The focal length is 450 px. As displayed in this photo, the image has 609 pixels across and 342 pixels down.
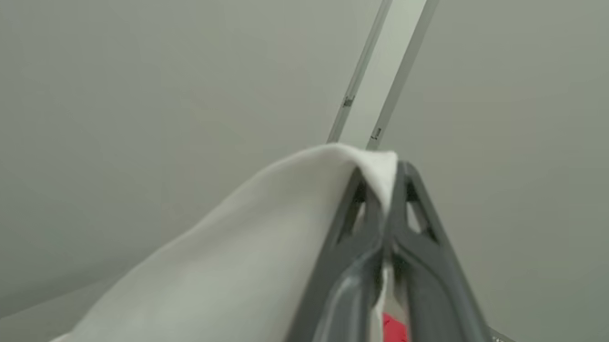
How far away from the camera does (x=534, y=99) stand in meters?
0.811

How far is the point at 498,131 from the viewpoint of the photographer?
84.8 cm

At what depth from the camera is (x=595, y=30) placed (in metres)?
0.745

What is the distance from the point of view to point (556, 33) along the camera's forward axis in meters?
0.777
